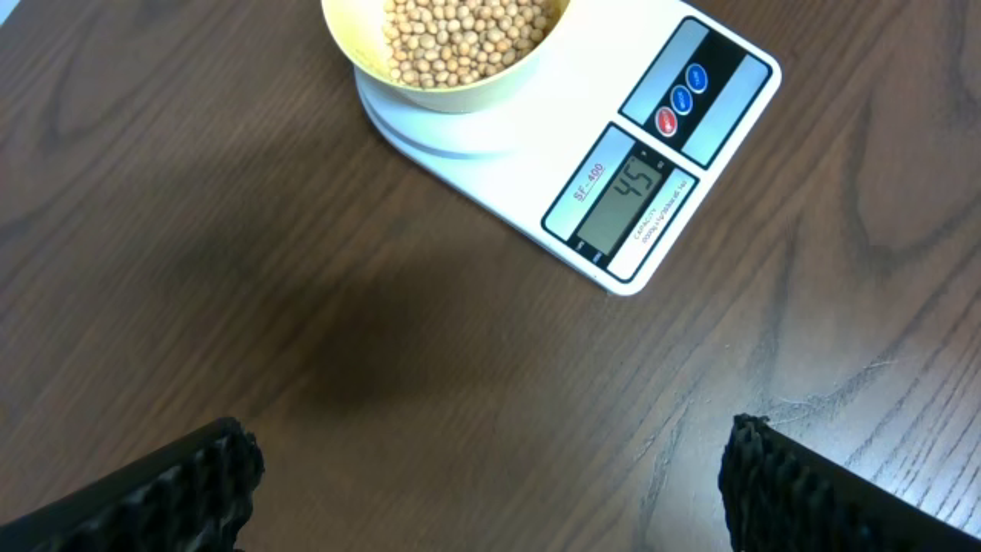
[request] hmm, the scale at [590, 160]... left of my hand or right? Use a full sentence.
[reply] Relative to my fingers, the scale at [590, 160] is on my right.
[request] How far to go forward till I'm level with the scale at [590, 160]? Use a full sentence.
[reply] Along the gripper's pointing direction, the scale at [590, 160] lies ahead of the fingertips by 18.8 cm.
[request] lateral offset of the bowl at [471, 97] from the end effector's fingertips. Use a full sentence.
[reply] Lining my fingers up with the bowl at [471, 97] takes a sideways move of 1.0 cm left.
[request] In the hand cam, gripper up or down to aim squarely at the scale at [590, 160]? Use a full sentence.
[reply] Seen from the hand camera, aiming at the scale at [590, 160] calls for a shift up.
